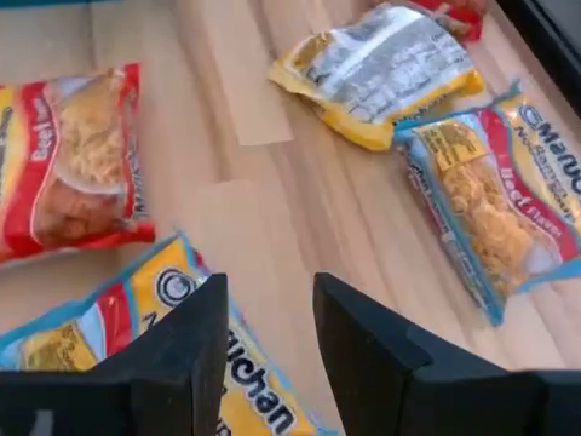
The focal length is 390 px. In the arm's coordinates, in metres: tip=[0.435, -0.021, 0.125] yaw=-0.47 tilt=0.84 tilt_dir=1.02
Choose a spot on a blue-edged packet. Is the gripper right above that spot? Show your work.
Blue-edged packet: at (144, 307)
Going straight down, the gripper lands at: (244, 345)
Gap right in the picture ≈ -0.049 m
Gap up in the picture ≈ 0.018 m
Picture right, in the arm's axes = (cos(yaw), sin(yaw)) = (cos(-0.47), sin(-0.47)) = (0.892, -0.453)
Picture up, in the arm's axes = (-sin(yaw), cos(yaw)) = (0.453, 0.892)
Move = gap right × picture right + gap up × picture up = -0.049 × (0.892, -0.453) + 0.018 × (0.453, 0.892) = (-0.036, 0.038) m
Target = tip + move = (0.435, -0.021) + (-0.036, 0.038) = (0.399, 0.017) m
Distance to move = √((-0.036)² + 0.038²) = 0.052 m
Lined up (within 0.02 m)? 0.052 ≥ 0.02, so no
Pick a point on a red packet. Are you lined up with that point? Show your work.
Red packet: at (47, 164)
Going straight down, the gripper lands at: (244, 345)
Gap right in the picture ≈ -0.108 m
Gap up in the picture ≈ 0.091 m
Picture right, in the arm's axes = (cos(yaw), sin(yaw)) = (cos(-0.47), sin(-0.47)) = (0.892, -0.453)
Picture up, in the arm's axes = (-sin(yaw), cos(yaw)) = (0.453, 0.892)
Move = gap right × picture right + gap up × picture up = -0.108 × (0.892, -0.453) + 0.091 × (0.453, 0.892) = (-0.055, 0.130) m
Target = tip + move = (0.435, -0.021) + (-0.055, 0.130) = (0.380, 0.109) m
Distance to move = √((-0.055)² + 0.130²) = 0.141 m
Lined up (within 0.02 m)? 0.141 ≥ 0.02, so no
